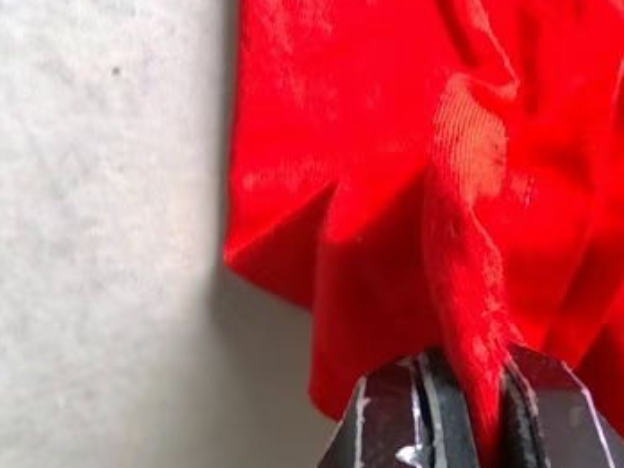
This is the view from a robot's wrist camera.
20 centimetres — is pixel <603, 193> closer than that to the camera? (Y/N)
Y
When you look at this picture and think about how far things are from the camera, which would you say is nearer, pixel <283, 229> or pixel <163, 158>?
pixel <283, 229>
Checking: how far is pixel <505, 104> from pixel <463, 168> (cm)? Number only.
4.5
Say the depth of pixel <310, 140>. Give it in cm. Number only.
13.8
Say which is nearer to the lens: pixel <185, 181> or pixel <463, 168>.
pixel <463, 168>
